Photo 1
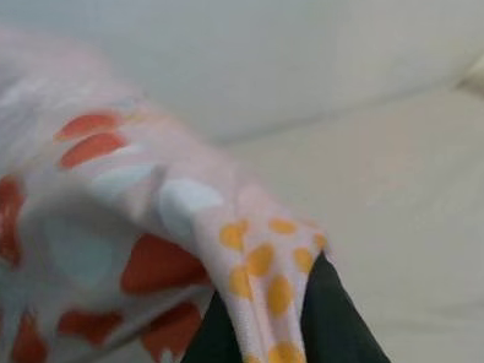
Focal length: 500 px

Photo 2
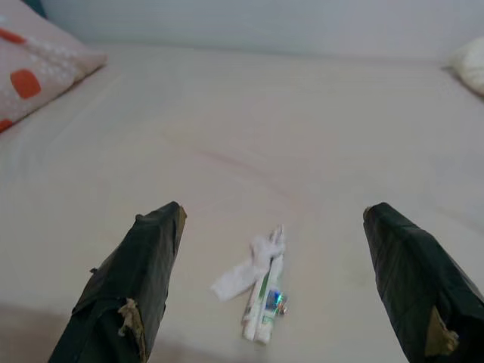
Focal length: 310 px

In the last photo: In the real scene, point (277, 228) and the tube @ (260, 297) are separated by 9.1 cm, point to point.
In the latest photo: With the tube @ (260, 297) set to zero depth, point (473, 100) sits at 37.0 cm.
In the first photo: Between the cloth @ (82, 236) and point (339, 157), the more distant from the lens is point (339, 157).
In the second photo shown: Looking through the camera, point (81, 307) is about 6.1 cm away.
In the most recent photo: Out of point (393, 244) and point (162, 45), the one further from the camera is point (162, 45).
